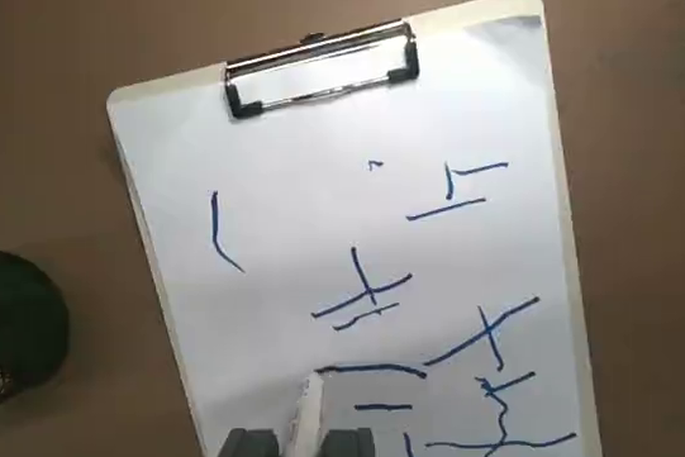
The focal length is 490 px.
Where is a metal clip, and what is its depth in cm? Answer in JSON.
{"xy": [320, 67], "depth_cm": 24.1}
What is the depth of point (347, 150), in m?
0.248
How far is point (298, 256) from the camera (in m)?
0.260
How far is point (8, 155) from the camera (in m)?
0.260
